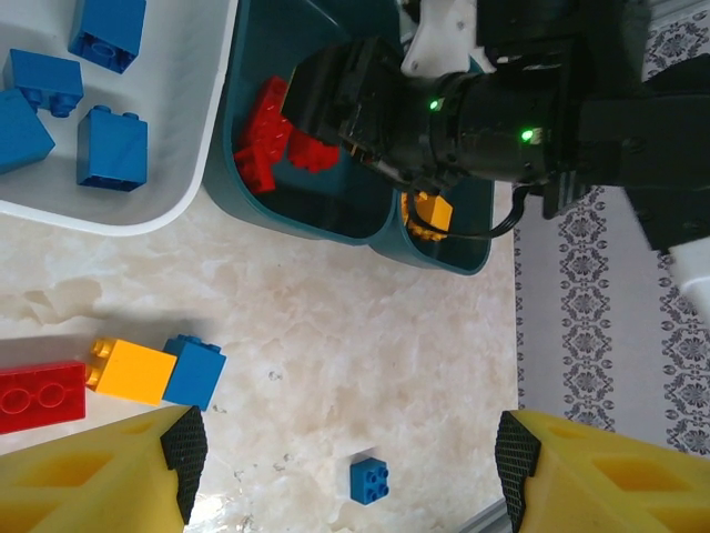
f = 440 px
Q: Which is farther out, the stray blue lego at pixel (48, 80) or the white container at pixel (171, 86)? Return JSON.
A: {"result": "white container"}
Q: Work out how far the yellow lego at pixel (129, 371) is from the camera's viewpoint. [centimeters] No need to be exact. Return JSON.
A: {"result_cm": 26}
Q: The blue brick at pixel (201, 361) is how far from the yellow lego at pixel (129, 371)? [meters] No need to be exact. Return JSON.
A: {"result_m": 0.04}
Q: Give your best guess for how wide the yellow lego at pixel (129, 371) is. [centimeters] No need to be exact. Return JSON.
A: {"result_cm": 4}
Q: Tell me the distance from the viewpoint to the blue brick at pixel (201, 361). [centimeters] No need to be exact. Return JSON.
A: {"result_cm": 29}
